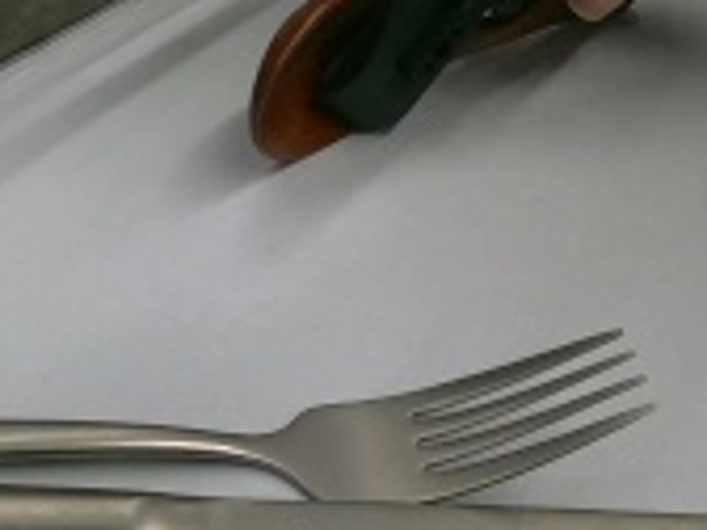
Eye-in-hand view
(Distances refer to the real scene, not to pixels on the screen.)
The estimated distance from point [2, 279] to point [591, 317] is 12.8 centimetres.
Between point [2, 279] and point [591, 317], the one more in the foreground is point [2, 279].
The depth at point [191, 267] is 19.5 centimetres.
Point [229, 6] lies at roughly 27.6 centimetres from the camera.
